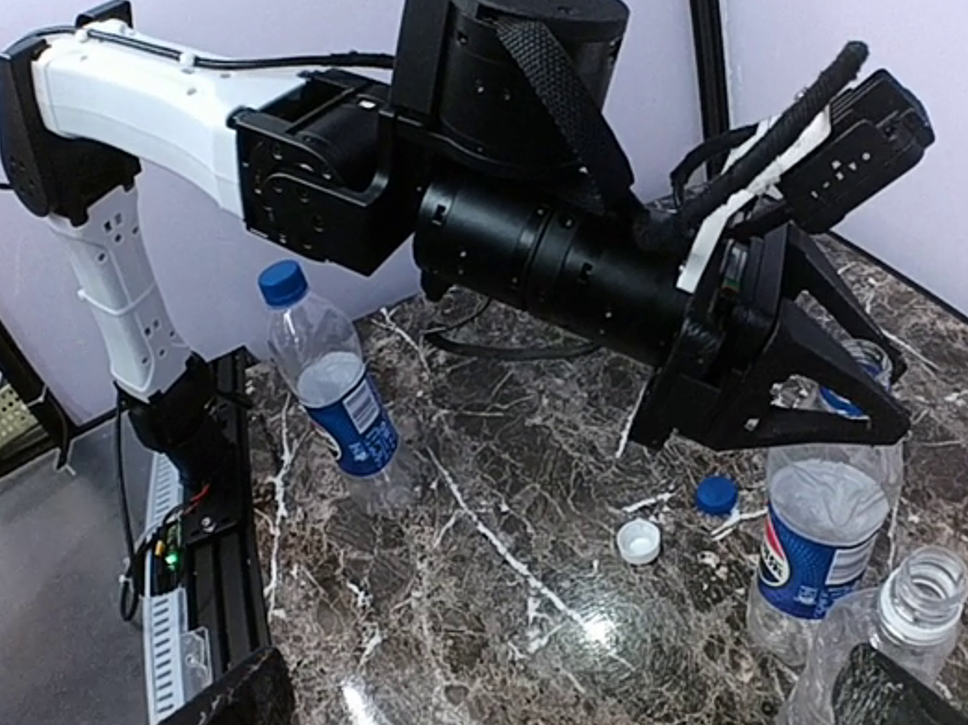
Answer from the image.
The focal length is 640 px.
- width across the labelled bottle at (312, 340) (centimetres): 5.1
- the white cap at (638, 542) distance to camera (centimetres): 44.9
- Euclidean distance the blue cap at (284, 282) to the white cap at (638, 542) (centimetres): 30.1
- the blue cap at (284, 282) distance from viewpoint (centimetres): 36.9
